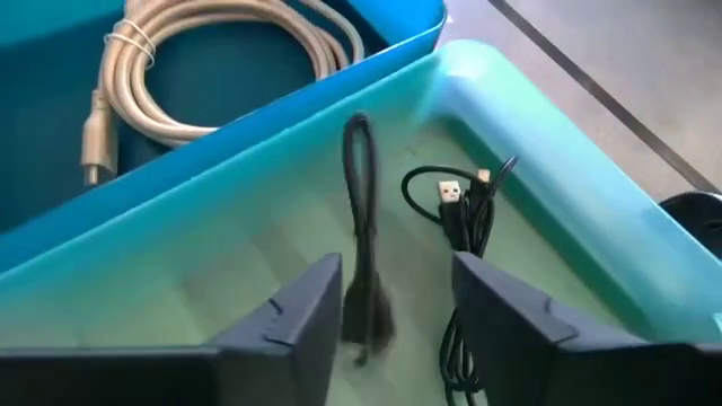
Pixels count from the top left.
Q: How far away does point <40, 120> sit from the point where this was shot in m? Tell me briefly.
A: Point <40, 120> sits 0.213 metres from the camera.
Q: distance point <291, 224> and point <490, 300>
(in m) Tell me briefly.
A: Taking depth into account, point <291, 224> and point <490, 300> are 0.144 metres apart.
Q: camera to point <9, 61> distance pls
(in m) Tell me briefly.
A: Point <9, 61> lies at roughly 0.226 metres from the camera.
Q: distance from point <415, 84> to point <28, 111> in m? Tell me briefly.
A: Point <415, 84> and point <28, 111> sit about 0.228 metres from each other.
